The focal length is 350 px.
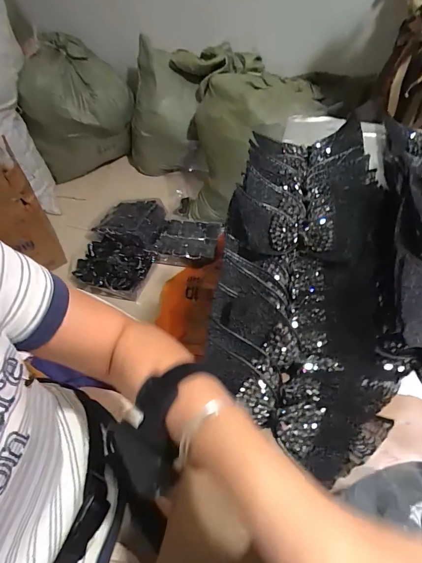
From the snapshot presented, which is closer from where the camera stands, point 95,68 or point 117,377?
point 117,377

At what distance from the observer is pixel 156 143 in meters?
1.556

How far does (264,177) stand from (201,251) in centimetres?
82.0

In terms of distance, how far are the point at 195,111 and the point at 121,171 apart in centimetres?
45.1

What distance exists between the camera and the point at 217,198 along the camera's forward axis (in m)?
1.482

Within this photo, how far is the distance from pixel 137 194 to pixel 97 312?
1458 mm

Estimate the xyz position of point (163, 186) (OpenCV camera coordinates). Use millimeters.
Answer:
(-227, -452, 1686)

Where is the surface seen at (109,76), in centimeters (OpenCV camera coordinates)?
(-42.9, -86.4, 148.9)

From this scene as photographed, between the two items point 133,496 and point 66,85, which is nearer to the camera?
point 133,496

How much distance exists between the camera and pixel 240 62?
4.774ft

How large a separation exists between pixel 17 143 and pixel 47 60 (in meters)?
0.351

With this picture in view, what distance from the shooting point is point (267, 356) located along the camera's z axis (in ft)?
1.392

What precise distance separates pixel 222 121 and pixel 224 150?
102mm

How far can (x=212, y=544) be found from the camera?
355 millimetres

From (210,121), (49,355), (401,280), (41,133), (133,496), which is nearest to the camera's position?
(49,355)

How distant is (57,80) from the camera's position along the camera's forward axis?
1422 millimetres

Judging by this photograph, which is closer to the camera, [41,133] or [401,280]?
[401,280]

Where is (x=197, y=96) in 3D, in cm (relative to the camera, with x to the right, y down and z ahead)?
(-5.7, -77.6, 147.8)

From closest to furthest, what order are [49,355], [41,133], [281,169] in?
[49,355] < [281,169] < [41,133]

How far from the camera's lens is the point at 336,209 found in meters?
0.538

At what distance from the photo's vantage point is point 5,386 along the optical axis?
0.262 meters

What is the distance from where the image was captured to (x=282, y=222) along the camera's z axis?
1.697 ft

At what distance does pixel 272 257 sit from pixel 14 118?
139.6 cm
